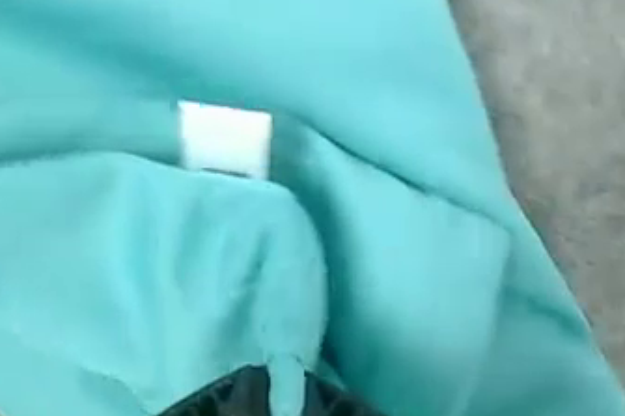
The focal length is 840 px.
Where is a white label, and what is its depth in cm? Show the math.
Location: (226, 138)
Edge pixels: (177, 134), (270, 146)
Apparent size = √((270 - 177)² + (146 - 134)²) = 94 px
Physical size ≈ 1.6 cm
Depth = focal length × physical size / apparent size = 840 × 1.6 / 94 = 14.3 cm
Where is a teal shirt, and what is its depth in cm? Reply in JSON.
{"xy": [94, 148], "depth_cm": 14.8}
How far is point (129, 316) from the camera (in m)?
0.15
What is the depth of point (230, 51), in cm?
14.7
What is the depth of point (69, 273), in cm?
14.8
